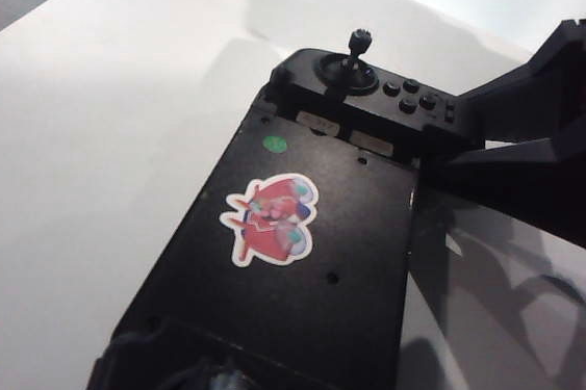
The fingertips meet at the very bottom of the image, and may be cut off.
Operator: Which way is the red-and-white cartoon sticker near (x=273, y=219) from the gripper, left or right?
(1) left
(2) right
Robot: (2)
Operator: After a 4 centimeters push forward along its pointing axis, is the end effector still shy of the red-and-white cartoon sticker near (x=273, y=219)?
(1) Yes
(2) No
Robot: (1)
